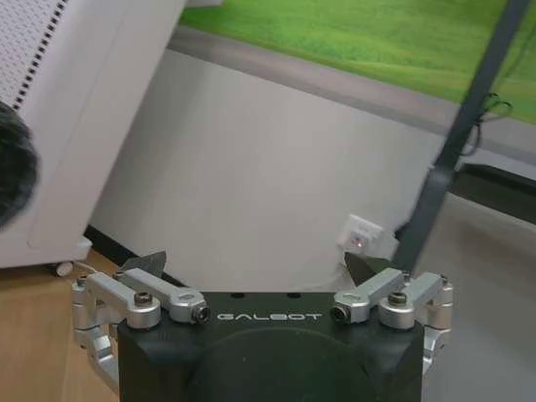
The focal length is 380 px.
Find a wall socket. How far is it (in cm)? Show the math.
Location: (360, 236)
Opposite edges: (342, 229), (375, 245)
Size in pixels = √((375 - 342)² + (245 - 229)²) = 37 px
Physical size ≈ 8.4 cm
Distance from the camera = focal length × physical size / size in pixels = 380 × 8.4 / 37 = 86.3 cm
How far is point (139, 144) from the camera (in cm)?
119.5
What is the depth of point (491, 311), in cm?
79.8
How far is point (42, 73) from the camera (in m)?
0.658
